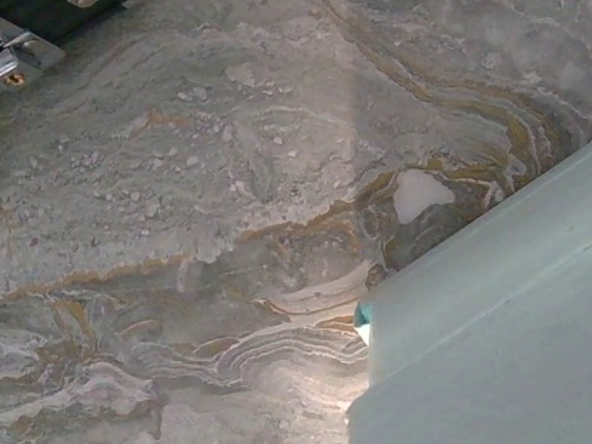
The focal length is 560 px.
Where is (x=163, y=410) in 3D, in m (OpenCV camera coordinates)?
(-0.050, 0.072, 0.215)

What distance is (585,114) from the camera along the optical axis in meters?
0.194

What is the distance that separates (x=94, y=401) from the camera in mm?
218

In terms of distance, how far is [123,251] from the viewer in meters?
0.214

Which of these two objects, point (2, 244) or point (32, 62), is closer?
point (32, 62)

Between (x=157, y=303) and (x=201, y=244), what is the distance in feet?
0.091

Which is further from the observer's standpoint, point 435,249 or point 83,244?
point 83,244

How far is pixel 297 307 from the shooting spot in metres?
0.208

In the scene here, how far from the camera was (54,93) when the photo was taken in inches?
8.44

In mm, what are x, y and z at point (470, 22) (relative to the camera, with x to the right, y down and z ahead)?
(62, -70, 197)

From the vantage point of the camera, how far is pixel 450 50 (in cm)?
19.9

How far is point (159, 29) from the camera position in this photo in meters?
0.209

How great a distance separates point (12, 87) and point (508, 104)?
0.164m

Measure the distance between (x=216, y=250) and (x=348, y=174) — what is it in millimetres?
56

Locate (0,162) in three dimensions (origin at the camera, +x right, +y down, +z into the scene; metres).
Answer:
(-0.106, -0.021, 0.218)

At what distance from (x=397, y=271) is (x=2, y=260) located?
0.478 ft

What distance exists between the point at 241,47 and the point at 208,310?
95mm

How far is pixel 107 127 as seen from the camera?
213 millimetres

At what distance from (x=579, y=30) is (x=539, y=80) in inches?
0.87

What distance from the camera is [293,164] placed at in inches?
8.12
